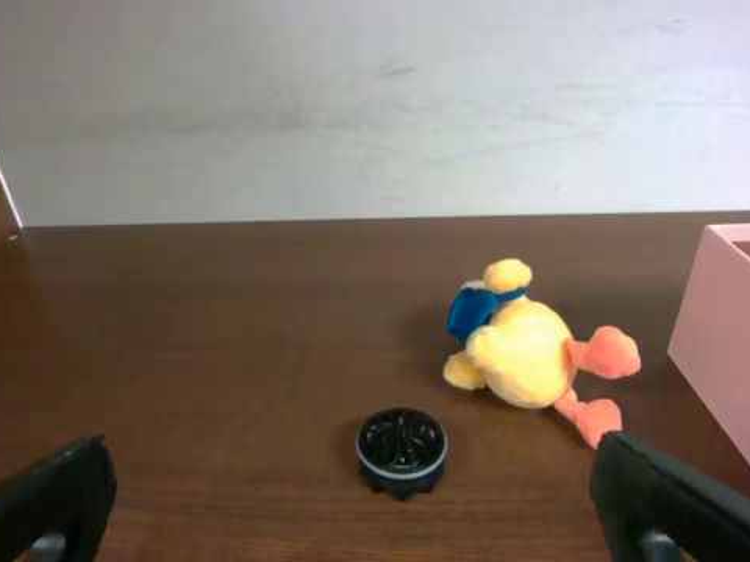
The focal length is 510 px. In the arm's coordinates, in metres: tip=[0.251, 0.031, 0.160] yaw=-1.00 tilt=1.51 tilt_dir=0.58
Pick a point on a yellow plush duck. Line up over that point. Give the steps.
Yellow plush duck: at (522, 358)
Spot straight below the gripper: below the image
Error right in the image ≈ 0.092 m
Error up in the image ≈ 0.178 m
Image right, in the arm's axes = (cos(yaw), sin(yaw)) = (cos(-1.00), sin(-1.00)) = (0.540, -0.841)
Image up, in the arm's axes = (-sin(yaw), cos(yaw)) = (0.841, 0.540)
Move = error right × image right + error up × image up = 0.092 × (0.540, -0.841) + 0.178 × (0.841, 0.540) = (0.199, 0.019) m
Target = tip + move = (0.251, 0.031) + (0.199, 0.019) = (0.450, 0.050) m
Length of the move = √(0.199² + 0.019²) = 0.200 m
Lined up already (within 0.02 m)? 0.200 ≥ 0.02, so no
